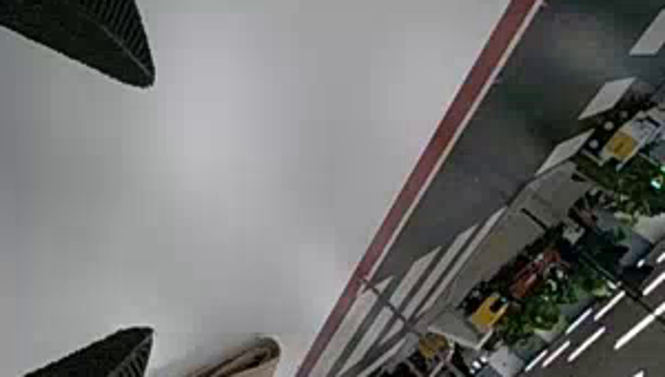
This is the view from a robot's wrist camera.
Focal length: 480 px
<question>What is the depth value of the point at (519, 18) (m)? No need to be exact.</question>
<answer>I'd estimate 2.67 metres.</answer>
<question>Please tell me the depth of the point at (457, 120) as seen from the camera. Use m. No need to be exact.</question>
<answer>Its depth is about 3.01 metres.</answer>
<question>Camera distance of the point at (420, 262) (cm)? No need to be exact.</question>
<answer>That's 488 centimetres.</answer>
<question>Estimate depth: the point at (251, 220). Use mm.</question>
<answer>That's 462 millimetres.</answer>
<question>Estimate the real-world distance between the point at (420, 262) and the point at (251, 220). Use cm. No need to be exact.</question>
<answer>About 458 centimetres apart.</answer>
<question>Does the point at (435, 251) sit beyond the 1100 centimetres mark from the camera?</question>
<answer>no</answer>
